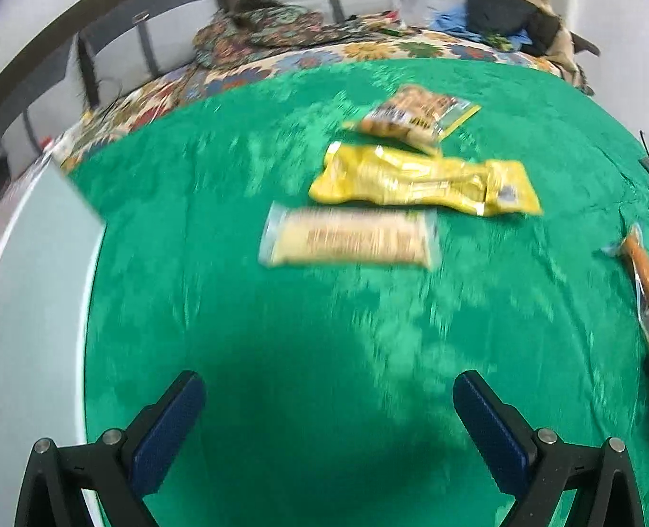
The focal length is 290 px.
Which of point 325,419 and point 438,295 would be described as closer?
point 325,419

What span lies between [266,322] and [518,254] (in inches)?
6.70

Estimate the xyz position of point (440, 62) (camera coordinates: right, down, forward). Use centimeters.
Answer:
(18.8, -33.8, 37.7)

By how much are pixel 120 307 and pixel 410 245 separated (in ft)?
0.69

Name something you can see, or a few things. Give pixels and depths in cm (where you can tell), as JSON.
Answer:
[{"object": "pale grey box", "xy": [24, 294]}, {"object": "yellow packet", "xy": [424, 185], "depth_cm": 18.9}, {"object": "pale biscuit packet", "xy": [352, 242], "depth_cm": 17.2}]

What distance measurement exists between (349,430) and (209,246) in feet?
0.50

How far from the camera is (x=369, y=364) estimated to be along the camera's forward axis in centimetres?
14.4

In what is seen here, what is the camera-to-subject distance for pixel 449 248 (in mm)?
177

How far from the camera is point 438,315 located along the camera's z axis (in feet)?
0.51

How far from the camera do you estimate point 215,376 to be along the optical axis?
148 millimetres

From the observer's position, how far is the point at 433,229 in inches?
6.92

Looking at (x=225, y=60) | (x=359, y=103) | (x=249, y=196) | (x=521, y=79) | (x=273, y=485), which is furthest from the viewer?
(x=225, y=60)

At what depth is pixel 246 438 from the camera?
128 mm

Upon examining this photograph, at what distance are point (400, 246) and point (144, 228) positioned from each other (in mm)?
213

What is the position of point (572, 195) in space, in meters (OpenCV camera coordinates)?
(0.229, -0.070, 0.196)

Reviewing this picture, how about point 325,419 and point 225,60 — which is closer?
point 325,419

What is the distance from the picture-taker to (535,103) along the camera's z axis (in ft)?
0.98

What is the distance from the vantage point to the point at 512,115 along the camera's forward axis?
0.27m
